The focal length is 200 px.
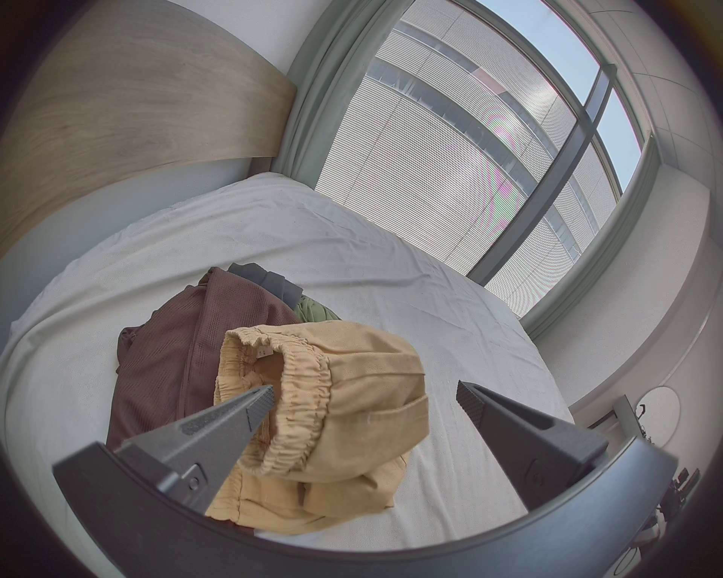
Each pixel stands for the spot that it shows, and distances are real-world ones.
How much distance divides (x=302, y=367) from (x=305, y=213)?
2.303 ft

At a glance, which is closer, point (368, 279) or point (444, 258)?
point (368, 279)

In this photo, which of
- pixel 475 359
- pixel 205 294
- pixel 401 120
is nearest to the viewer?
pixel 205 294

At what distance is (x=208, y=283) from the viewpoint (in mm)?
217

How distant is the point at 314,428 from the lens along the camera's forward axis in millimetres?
99

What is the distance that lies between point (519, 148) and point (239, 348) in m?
1.700

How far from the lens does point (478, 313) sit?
844mm

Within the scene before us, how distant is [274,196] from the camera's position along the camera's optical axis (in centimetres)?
67.8

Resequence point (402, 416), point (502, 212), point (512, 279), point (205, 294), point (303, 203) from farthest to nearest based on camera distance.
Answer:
point (512, 279)
point (502, 212)
point (303, 203)
point (205, 294)
point (402, 416)

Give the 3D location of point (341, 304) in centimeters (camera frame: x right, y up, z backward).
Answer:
(-4.4, -3.3, -42.9)

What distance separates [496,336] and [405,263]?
0.533 meters

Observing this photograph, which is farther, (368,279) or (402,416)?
(368,279)

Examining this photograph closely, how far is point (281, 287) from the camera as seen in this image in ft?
0.991

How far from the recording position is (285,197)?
0.726 m

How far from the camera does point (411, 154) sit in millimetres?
981

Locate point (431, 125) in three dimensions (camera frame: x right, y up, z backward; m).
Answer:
(0.402, 0.943, -0.880)

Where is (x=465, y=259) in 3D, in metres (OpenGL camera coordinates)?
(0.801, 0.228, -1.392)

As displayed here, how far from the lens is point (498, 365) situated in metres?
0.578

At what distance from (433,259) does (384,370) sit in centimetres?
110.8

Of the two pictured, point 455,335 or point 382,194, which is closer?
point 455,335

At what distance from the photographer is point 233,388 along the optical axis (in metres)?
0.154

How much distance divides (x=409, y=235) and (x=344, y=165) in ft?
2.011

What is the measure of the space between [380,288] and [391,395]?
44.1cm
